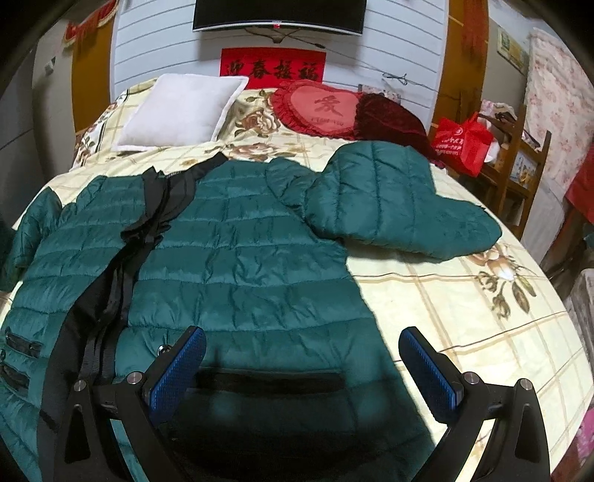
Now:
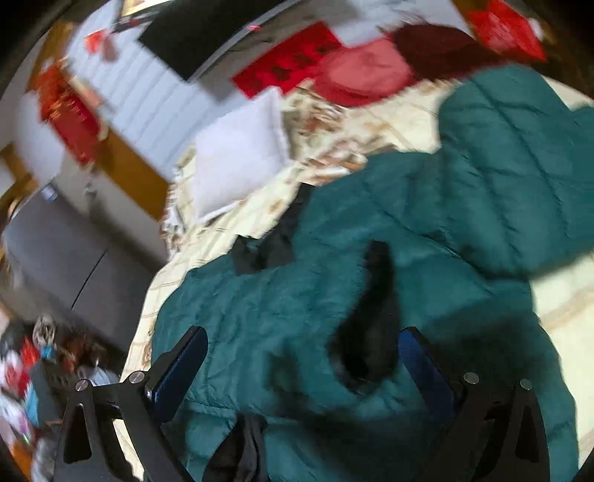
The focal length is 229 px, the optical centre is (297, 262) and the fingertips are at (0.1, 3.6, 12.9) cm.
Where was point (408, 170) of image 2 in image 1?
[298, 173]
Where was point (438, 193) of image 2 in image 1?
[307, 185]
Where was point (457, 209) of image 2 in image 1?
[314, 195]
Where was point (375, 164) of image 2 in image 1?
[278, 162]
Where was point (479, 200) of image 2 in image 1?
[330, 194]
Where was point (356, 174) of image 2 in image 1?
[262, 163]
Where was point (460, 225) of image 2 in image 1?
[312, 203]
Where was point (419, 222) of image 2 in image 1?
[287, 198]
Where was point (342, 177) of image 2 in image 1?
[251, 161]
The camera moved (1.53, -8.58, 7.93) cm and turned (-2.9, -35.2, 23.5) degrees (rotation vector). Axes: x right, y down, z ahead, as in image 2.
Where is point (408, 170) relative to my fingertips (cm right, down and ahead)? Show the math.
In image 1: (298, 173)
Lens distortion: too large to triangulate
Depth ~ 20.1 cm
Right of the camera ~ 11.4 cm
Down from the camera ~ -9.4 cm
Offset = (right, down, depth) - fingertips = (11.4, -9.4, 20.1) - (0.1, 3.6, 12.9) = (11.3, -13.0, 7.2) cm
Between the fingers? no
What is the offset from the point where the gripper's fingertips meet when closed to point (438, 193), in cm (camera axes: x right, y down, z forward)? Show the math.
In image 1: (307, 185)
Lens distortion: too large to triangulate
Depth ~ 15.1 cm
Right of the camera ~ 11.2 cm
Down from the camera ~ -5.5 cm
Offset = (right, down, depth) - fingertips = (11.2, -5.5, 15.1) - (0.1, 3.6, 12.9) = (11.1, -9.1, 2.2) cm
Between the fingers? no
